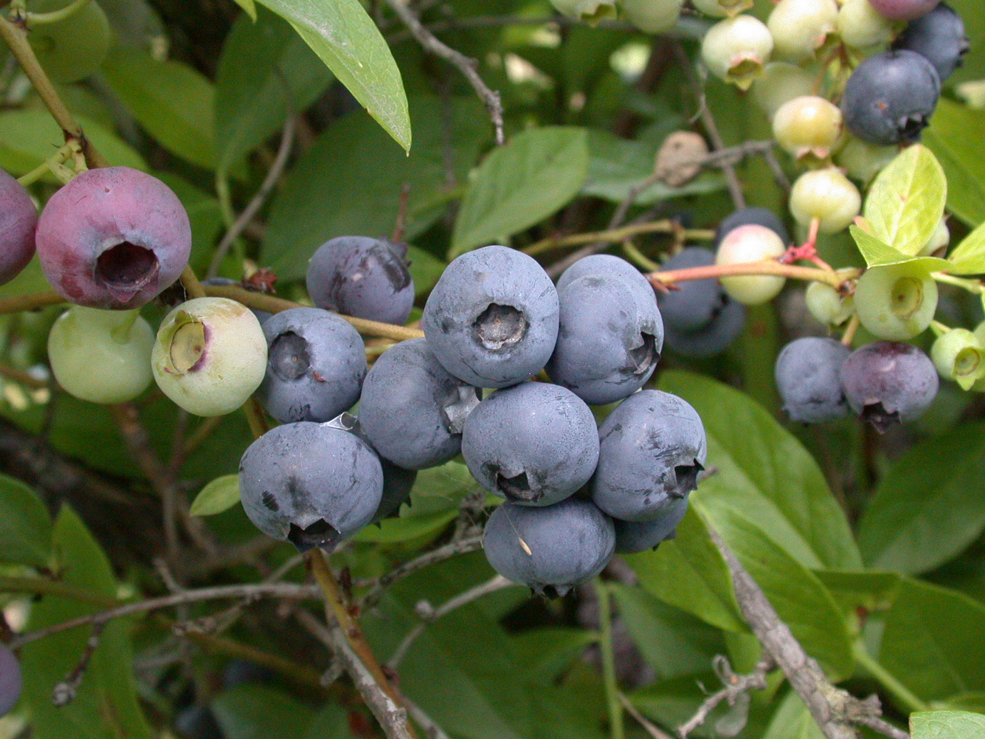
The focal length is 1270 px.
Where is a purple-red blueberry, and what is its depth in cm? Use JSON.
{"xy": [113, 238], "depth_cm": 13.2}
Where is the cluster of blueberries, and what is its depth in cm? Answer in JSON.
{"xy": [452, 411], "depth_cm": 13.8}
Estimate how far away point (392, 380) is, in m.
0.137
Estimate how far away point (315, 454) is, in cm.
13.5
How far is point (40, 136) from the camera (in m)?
0.199
